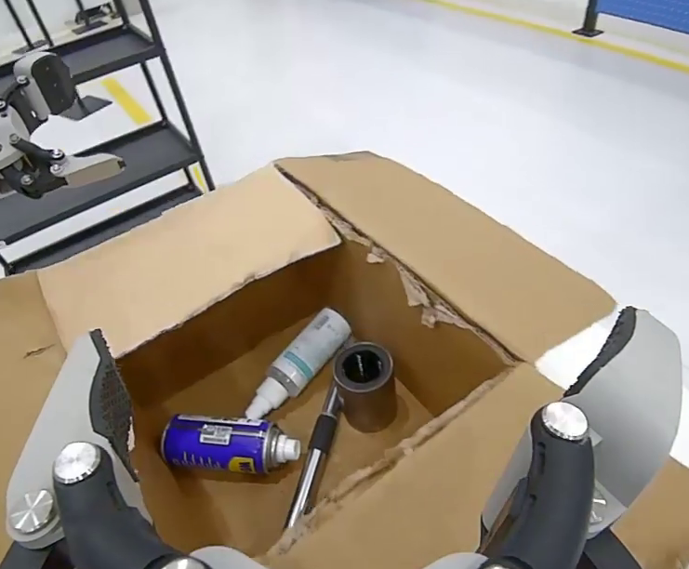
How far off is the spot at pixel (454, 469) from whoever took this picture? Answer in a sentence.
The camera sees the spot at pixel (454, 469) at a depth of 232 millimeters.

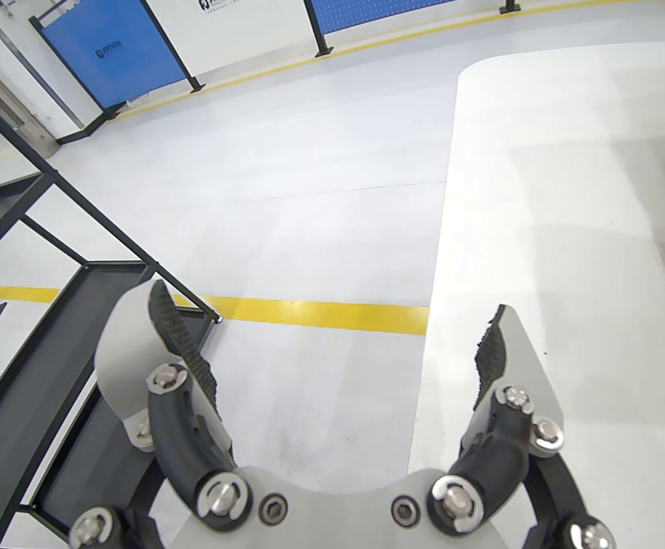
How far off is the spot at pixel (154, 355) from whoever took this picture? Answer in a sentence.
The camera sees the spot at pixel (154, 355) at a depth of 96 millimeters.

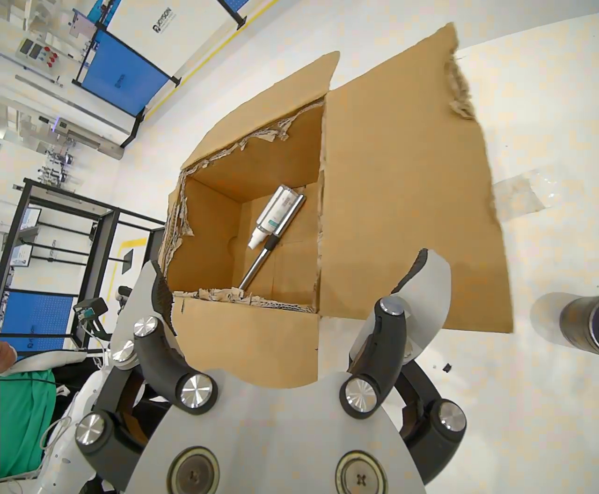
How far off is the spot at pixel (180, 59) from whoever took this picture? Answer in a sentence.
The camera sees the spot at pixel (180, 59) at a depth of 2797 millimeters.

